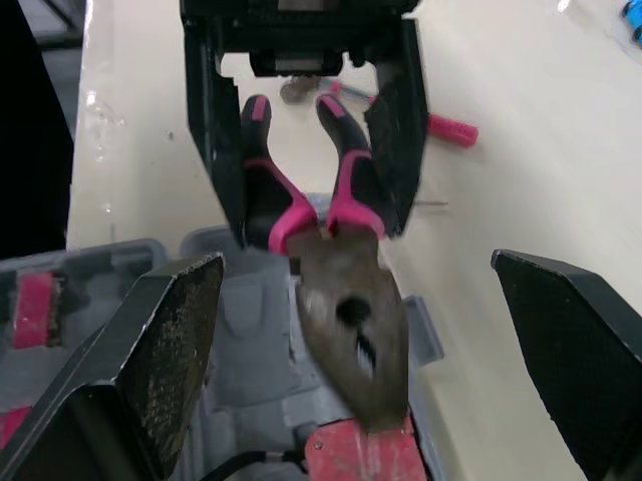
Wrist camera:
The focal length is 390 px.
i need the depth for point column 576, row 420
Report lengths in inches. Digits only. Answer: 2.8
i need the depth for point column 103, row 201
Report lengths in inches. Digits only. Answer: 11.6
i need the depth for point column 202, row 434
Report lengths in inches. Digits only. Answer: 7.8
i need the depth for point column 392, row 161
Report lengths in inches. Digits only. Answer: 5.1
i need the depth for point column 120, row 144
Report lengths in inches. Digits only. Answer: 12.8
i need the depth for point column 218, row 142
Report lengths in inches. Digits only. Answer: 4.6
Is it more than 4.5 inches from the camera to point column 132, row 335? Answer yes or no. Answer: No
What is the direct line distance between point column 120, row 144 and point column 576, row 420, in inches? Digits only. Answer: 13.8
